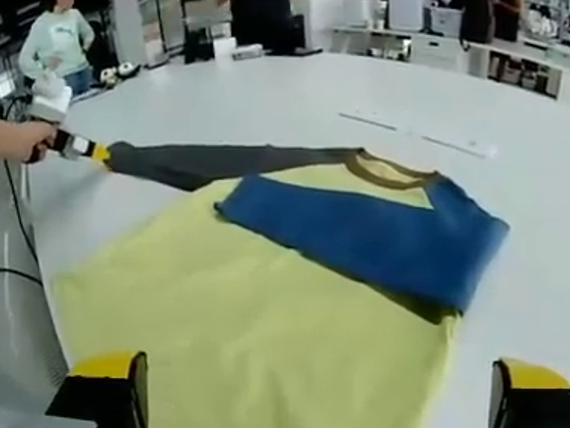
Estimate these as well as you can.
Input: Please tell me whether the garment @ column 274, row 331 or the surface at column 82, row 129 is farther from the camera.
Output: The surface at column 82, row 129, by depth.
Input: closer to camera: the surface at column 260, row 427 or the surface at column 499, row 279?
Output: Should be the surface at column 260, row 427.
Input: Any idea how far the garment @ column 274, row 331 is from the surface at column 381, row 147, in mm?
Output: The distance is about 346 mm.
Input: Please give distance of the surface at column 260, row 427 from the surface at column 82, row 129. Measure in mm.
Output: Around 937 mm.
Input: What is the distance between the surface at column 340, row 409 and the surface at column 499, row 279, measured point to point, in mm?
Output: Estimated: 186 mm.
Input: Depth-wise, the surface at column 381, row 147 or the surface at column 464, row 40: which comes first?
Output: Should be the surface at column 381, row 147.
Input: Give the depth of the surface at column 89, row 176 relative to the camera. Measure in mm.
Output: It's 520 mm away.
Input: Depth reading at the surface at column 340, row 409, in mm?
Output: Its depth is about 179 mm.
